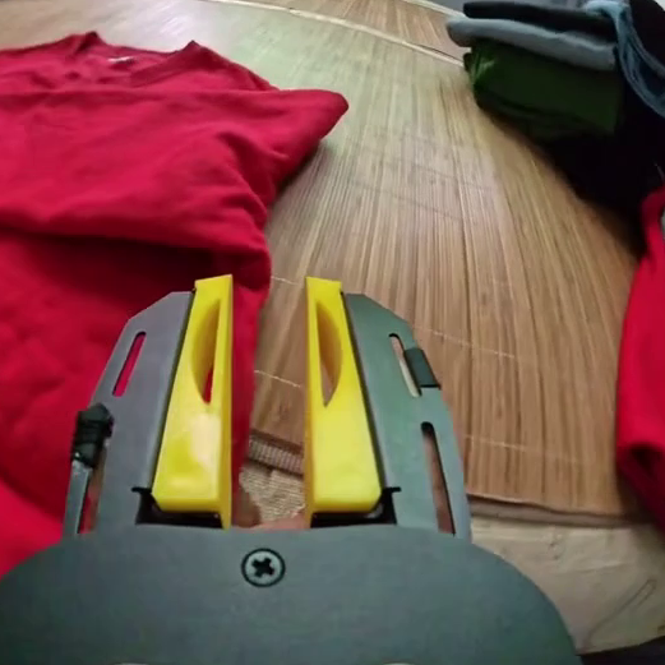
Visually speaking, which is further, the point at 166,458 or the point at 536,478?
the point at 536,478

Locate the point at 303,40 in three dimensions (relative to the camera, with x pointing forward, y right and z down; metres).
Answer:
(0.446, -0.029, -0.459)

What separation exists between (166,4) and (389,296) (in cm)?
70.9

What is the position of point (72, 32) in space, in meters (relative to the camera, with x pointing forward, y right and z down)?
(0.332, -0.396, -0.475)

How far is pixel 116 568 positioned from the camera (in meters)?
0.041

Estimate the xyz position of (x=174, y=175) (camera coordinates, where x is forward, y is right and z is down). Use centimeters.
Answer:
(18.8, -9.4, -9.5)

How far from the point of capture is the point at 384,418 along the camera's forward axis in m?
0.078

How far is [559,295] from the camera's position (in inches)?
11.48

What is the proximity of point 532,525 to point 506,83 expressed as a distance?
565 mm

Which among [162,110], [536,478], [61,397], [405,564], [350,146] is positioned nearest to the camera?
[405,564]

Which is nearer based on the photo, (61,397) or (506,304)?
(61,397)

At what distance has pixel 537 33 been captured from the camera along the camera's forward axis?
1.243 feet

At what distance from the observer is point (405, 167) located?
32.5 cm

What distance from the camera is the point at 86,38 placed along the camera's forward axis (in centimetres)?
29.2

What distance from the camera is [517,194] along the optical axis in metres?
0.357

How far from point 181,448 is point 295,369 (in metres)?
0.133

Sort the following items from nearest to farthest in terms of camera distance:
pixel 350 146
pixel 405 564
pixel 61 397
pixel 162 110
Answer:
pixel 405 564
pixel 61 397
pixel 162 110
pixel 350 146

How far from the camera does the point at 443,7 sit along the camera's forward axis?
36.95 inches

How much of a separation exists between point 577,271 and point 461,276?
16.4cm

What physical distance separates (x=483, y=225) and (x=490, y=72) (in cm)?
33.4

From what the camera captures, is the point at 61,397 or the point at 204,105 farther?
the point at 204,105

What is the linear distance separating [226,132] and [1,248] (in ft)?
0.574

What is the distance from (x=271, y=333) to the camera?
205 mm
